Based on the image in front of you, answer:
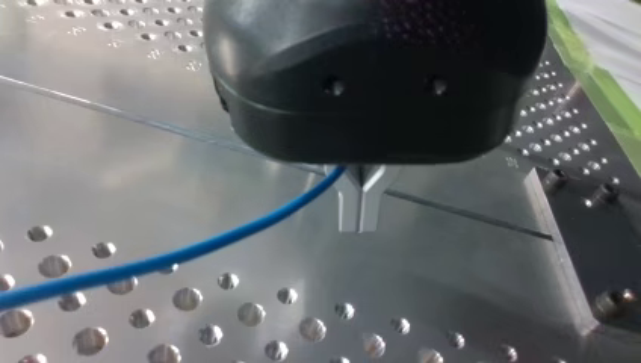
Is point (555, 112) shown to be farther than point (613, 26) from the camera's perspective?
No

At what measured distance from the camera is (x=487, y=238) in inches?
8.06

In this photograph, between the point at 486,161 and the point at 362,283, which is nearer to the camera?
the point at 362,283

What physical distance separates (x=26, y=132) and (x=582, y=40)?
0.516 metres

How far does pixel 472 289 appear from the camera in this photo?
0.179 meters

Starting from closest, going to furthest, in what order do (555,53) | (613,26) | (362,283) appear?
1. (362,283)
2. (555,53)
3. (613,26)

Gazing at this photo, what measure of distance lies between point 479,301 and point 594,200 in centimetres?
11.6

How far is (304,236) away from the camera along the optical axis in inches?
6.87

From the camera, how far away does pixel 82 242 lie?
5.76 inches

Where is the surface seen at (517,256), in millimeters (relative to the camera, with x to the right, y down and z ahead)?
(84, 26, 201)

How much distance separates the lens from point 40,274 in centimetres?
13.5

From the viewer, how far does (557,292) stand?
19.1 centimetres

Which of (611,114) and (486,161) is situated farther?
(611,114)

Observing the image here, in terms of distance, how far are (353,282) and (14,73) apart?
0.168 m

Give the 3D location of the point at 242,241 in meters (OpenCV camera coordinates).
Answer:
(-0.030, 0.016, 0.165)

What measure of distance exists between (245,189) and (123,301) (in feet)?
0.213

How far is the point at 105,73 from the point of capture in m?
0.214

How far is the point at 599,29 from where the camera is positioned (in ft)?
1.846

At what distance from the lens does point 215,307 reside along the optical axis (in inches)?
5.62

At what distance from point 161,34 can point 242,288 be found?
6.66 inches

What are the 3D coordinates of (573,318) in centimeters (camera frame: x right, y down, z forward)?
(9.8, 4.9, 18.3)

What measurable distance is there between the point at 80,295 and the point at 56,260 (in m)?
0.015

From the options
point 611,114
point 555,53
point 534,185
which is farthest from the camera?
point 555,53
